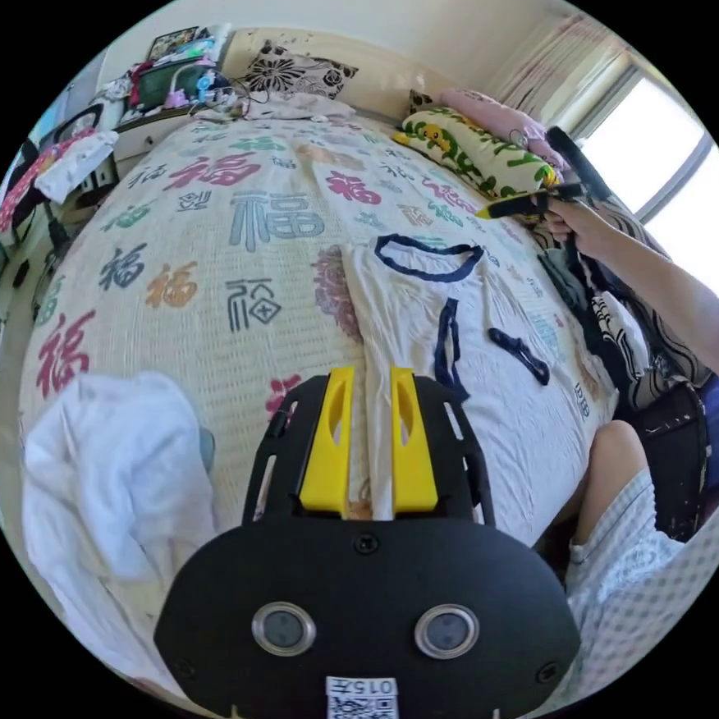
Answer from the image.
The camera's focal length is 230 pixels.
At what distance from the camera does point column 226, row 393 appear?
26 cm
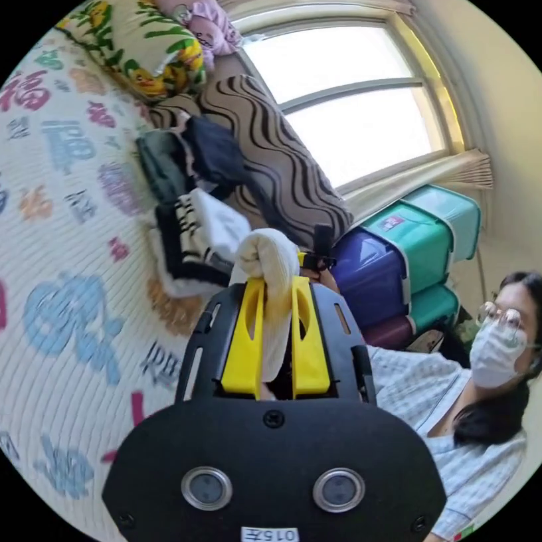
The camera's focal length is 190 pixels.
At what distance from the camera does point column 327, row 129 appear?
148 cm
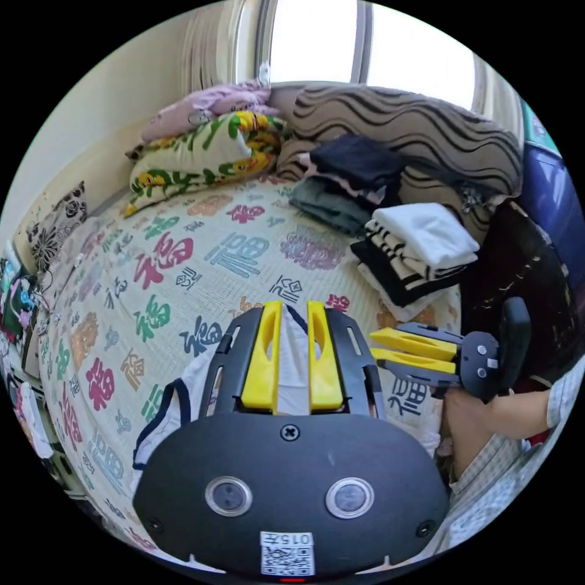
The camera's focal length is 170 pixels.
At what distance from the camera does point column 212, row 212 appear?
76 cm
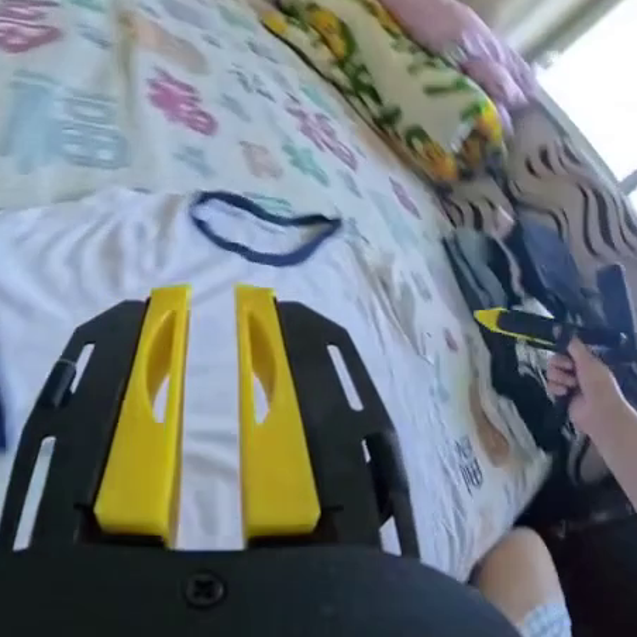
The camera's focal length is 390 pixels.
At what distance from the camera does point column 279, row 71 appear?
123 cm
